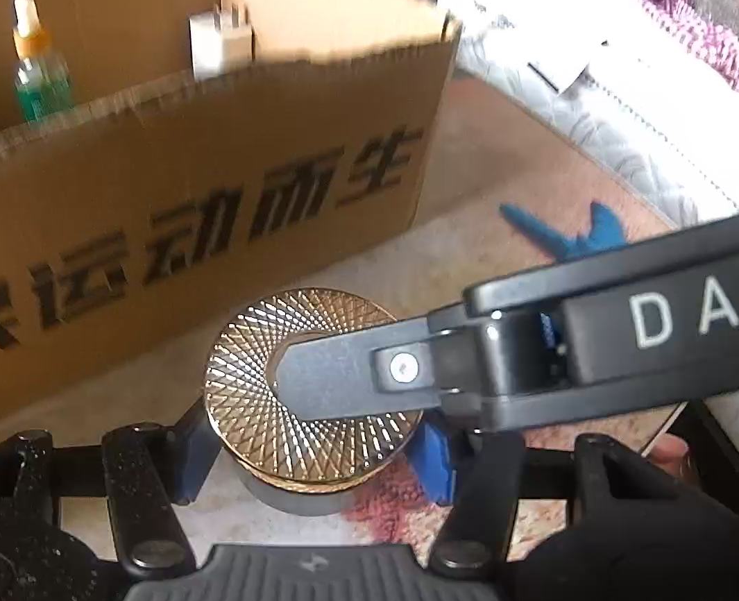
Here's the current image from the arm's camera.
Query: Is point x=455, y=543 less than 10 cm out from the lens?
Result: yes
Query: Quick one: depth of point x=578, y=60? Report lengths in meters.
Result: roughly 0.461 m
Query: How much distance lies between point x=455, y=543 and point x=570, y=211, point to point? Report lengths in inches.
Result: roughly 11.1 in
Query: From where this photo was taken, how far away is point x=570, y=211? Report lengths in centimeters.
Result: roughly 30.7 cm
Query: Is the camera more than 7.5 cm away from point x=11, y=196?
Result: yes
